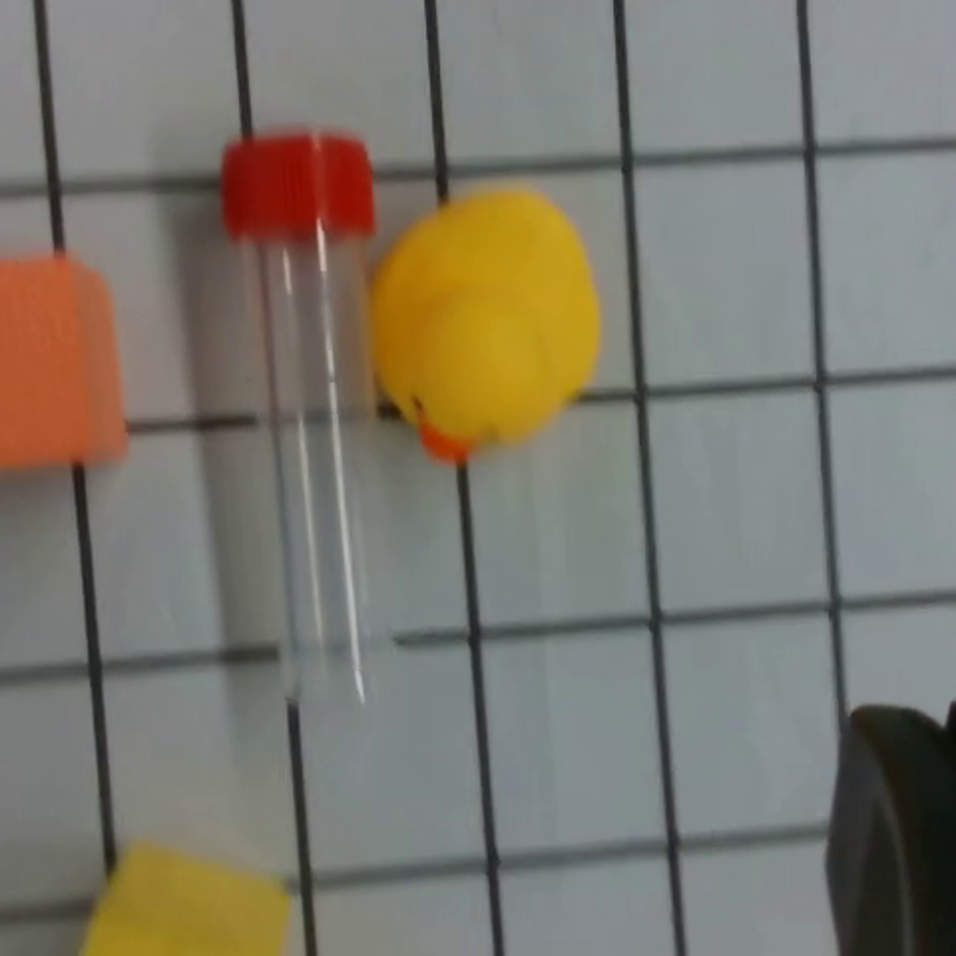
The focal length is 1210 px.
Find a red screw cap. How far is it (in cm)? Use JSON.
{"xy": [299, 186], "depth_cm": 24.5}
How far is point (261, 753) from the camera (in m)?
0.270
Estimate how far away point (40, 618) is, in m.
0.264
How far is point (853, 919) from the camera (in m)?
0.109
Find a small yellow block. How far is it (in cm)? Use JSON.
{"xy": [180, 905], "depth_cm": 24.9}
